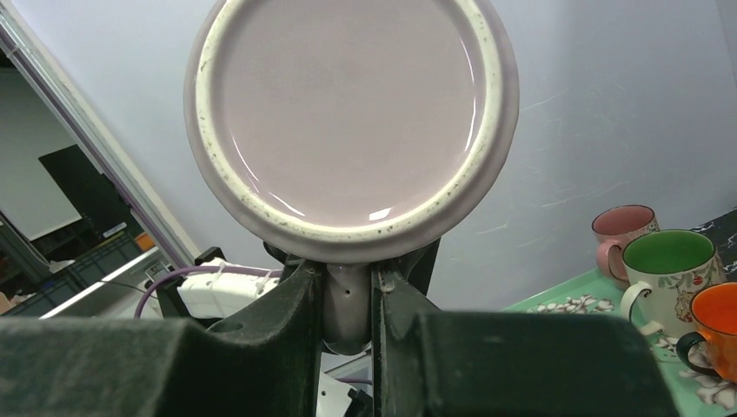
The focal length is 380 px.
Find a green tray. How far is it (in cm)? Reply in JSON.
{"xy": [587, 295], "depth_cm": 64.7}
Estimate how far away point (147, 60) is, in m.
0.653
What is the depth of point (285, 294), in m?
0.095
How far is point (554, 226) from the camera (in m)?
0.726
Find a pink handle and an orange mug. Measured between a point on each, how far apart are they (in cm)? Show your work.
Pink handle: pixel (613, 243), depth ≈ 56.0 cm
Orange mug: pixel (714, 300), depth ≈ 43.5 cm
Difference in the image plane ≈ 6.7 cm
Depth difference = 56.0 - 43.5 = 12.5 cm
Total distance = sqrt(difference in the image plane^2 + depth difference^2) = sqrt(6.7^2 + 12.5^2) = 14.2 cm
